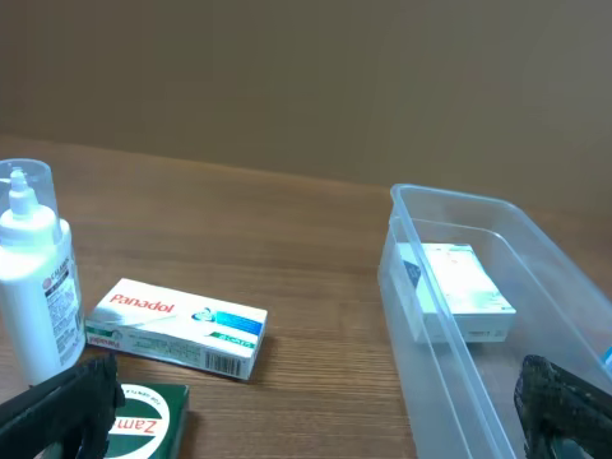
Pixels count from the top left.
To reach the bottle located at (31, 287) from the image centre, should the gripper move towards or away from the image's right edge? -> away from
If x were measured leftward from the right edge, which of the Panadol box located at (179, 328) and the image centre would have the higher x, the object or the centre? -> the object
